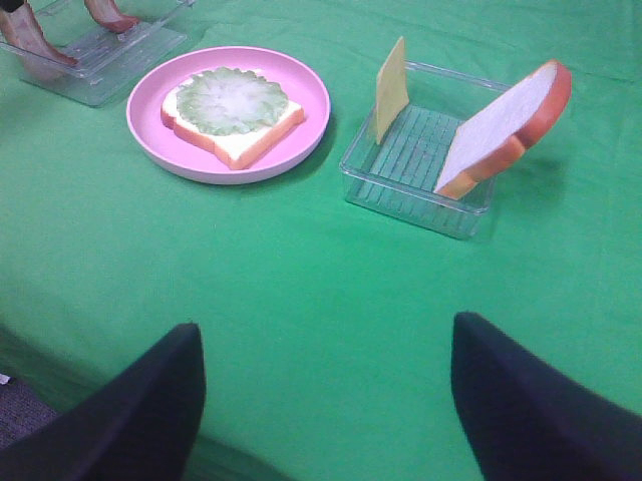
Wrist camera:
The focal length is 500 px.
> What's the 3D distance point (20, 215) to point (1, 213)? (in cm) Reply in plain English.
The segment joining point (20, 215) and point (1, 213) has a length of 1.7 centimeters.
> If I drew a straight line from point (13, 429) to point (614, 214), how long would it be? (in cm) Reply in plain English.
The direct distance between point (13, 429) and point (614, 214) works out to 108.3 centimeters.
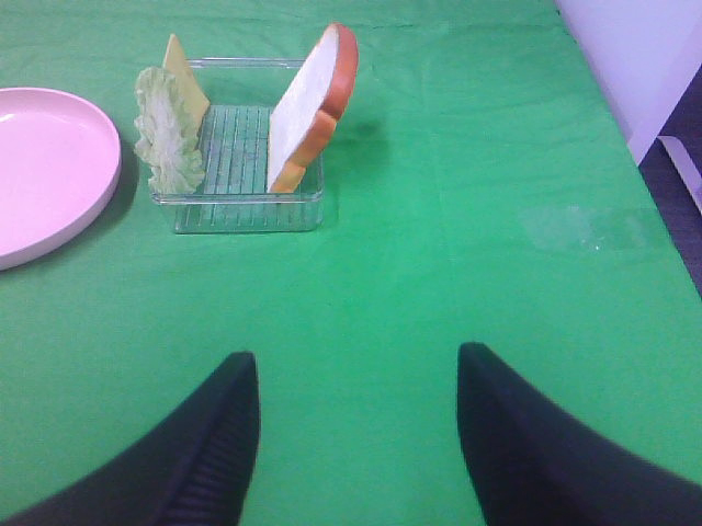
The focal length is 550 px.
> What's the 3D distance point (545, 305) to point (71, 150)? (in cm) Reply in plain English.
The segment joining point (545, 305) and point (71, 150) has a length of 42.8 centimeters.
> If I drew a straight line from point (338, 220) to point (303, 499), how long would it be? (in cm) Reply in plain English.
The direct distance between point (338, 220) and point (303, 499) works out to 22.4 centimeters.
